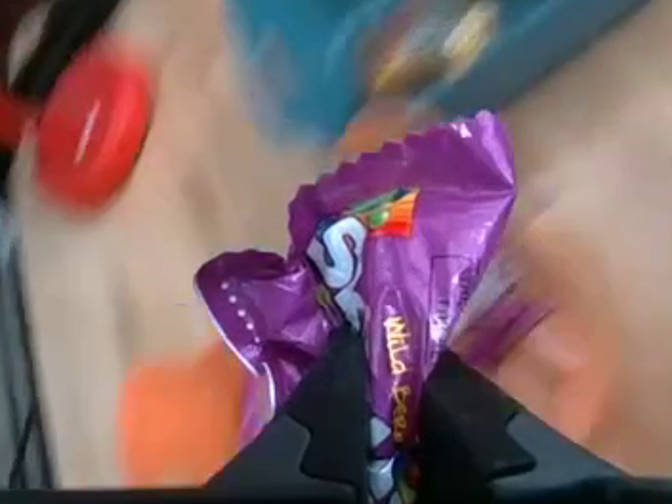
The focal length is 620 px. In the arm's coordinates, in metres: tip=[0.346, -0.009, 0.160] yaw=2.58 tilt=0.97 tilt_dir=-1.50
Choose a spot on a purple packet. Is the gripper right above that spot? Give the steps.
Purple packet: pixel (398, 222)
Spot straight below the gripper: (651, 425)
Gap right in the image ≈ 0.014 m (measured parallel to the ground, though from here the point appears left of the landing spot)
Gap up in the image ≈ 0.017 m
Image right, in the arm's axes = (cos(yaw), sin(yaw)) = (cos(2.58), sin(2.58)) = (-0.846, 0.533)
Image up, in the arm's axes = (-sin(yaw), cos(yaw)) = (-0.533, -0.846)
Move = gap right * image right + gap up * image up = 0.014 * (-0.846, 0.533) + 0.017 * (-0.533, -0.846) = (-0.021, -0.007) m
Target = tip + move = (0.346, -0.009) + (-0.021, -0.007) = (0.325, -0.016) m
Length of the move = sqrt((-0.021)^2 + (-0.007)^2) = 0.022 m
Lined up (within 0.02 m)? 0.022 >= 0.02, so no
